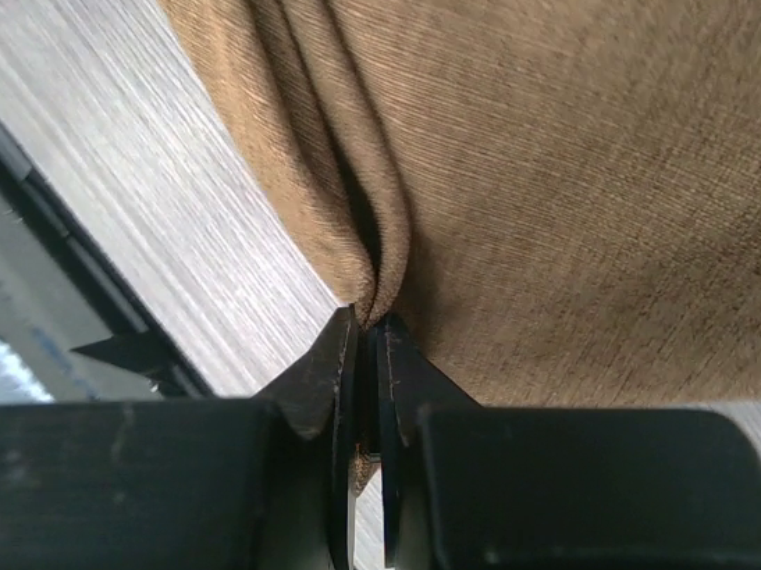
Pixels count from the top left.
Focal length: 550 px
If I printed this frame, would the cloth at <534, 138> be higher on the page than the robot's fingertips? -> Yes.
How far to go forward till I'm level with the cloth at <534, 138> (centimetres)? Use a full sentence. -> The forward distance from the fingertips along the tool axis to the cloth at <534, 138> is 1.2 centimetres.
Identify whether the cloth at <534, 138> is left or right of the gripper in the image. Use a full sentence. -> Aligning the TCP with the cloth at <534, 138> requires a shift to the right.
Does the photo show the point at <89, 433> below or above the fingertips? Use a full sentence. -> In the photo, the point at <89, 433> is below the fingertips.
